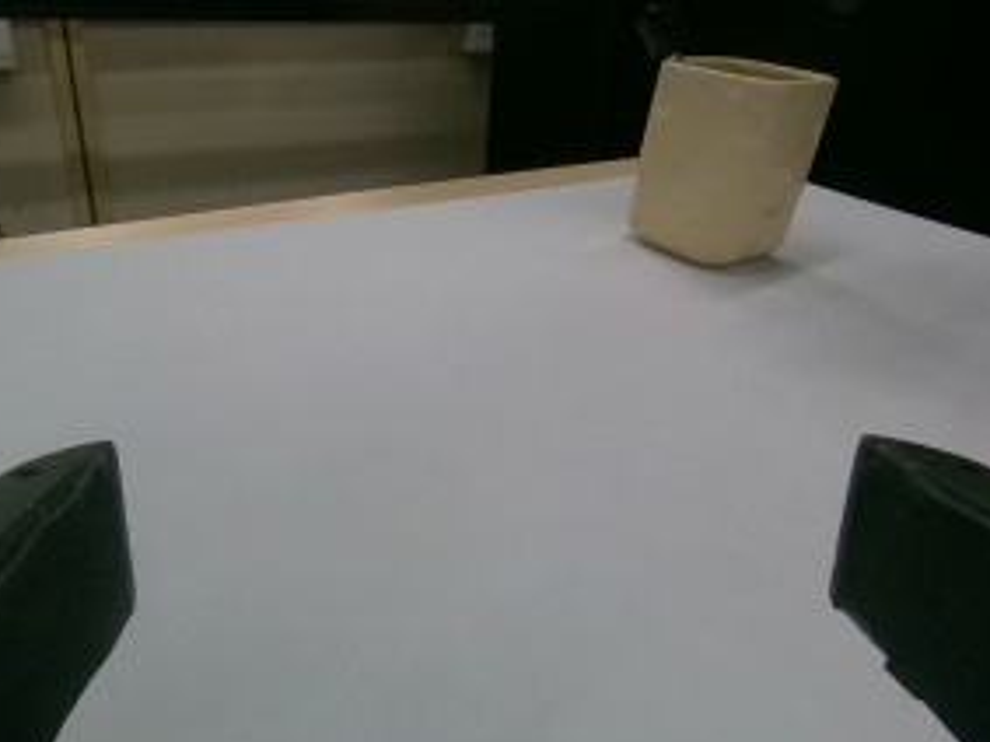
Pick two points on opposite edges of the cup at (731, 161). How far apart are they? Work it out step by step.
Actual span ≈ 9.7 cm
Opposite edges: (645, 140), (805, 180)
Span in pixels = √((805 − 645)² + (180 − 140)²) = 165 px
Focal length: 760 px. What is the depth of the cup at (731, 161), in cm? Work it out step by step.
Depth = focal length × actual span / span in pixels = 760 × 9.7 / 165 = 44.7 cm
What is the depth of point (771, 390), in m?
0.342
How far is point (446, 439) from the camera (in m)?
0.291
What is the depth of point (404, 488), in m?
0.264
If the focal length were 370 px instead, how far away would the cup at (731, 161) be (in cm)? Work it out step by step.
Depth = focal length × actual span / span in pixels = 370 × 9.7 / 165 = 21.8 cm
